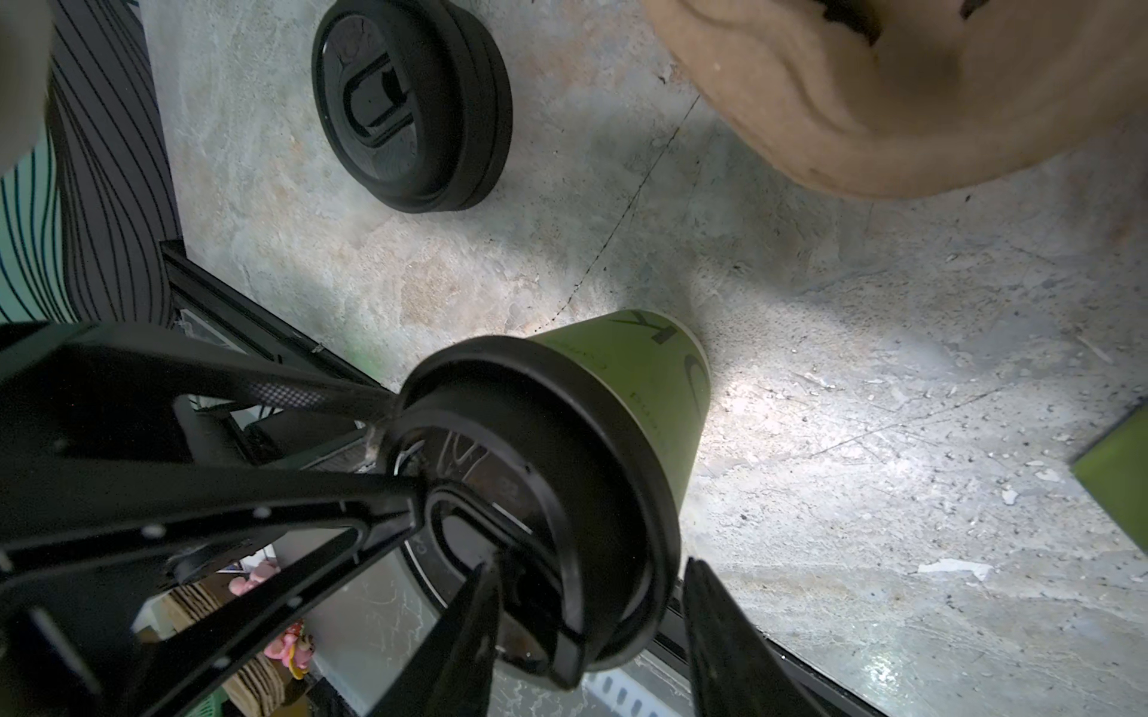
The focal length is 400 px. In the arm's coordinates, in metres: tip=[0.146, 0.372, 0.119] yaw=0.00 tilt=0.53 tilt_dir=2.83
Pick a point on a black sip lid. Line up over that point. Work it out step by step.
Black sip lid: pixel (559, 435)
Spot straight below the gripper: (585, 583)
Gap right in the image: about -0.004 m
Gap up in the image: about 0.037 m
Image right, in the arm's axes = (cos(yaw), sin(yaw)) = (cos(0.00), sin(0.00)) = (1.000, 0.000)
Image up, in the arm's axes = (-sin(yaw), cos(yaw)) = (0.000, 1.000)
Move = gap right * image right + gap up * image up = -0.004 * (1.000, 0.000) + 0.037 * (0.000, 1.000) = (-0.004, 0.037) m
New position = tip + move = (0.146, 0.372) + (-0.004, 0.037) = (0.142, 0.409) m
Length of the move = sqrt((-0.004)^2 + 0.037^2) = 0.037 m
Lined up before the move (within 0.02 m)? 0.037 >= 0.02, so no
